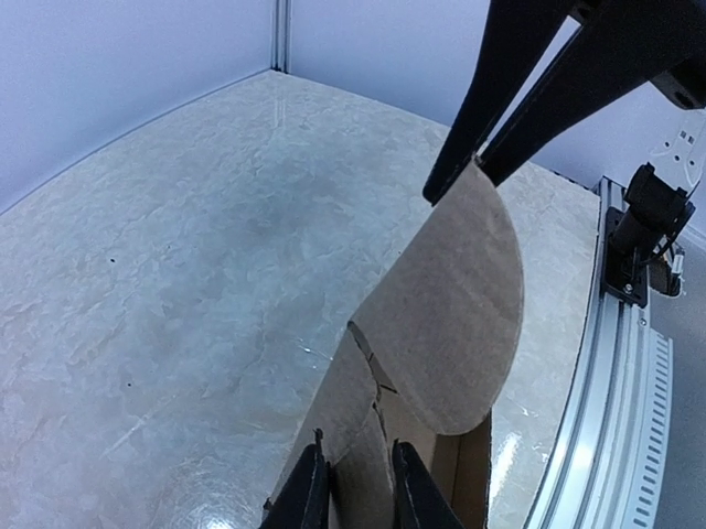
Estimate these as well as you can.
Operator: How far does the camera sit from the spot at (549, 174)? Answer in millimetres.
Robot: It's about 573 mm away.
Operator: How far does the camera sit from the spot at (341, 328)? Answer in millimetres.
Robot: It's about 340 mm away.
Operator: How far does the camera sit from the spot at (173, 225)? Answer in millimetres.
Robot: It's about 409 mm away.
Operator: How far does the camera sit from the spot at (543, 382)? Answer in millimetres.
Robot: It's about 316 mm away.
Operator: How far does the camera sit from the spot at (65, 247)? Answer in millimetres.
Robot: It's about 368 mm away.
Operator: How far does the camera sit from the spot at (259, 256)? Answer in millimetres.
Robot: It's about 389 mm away.
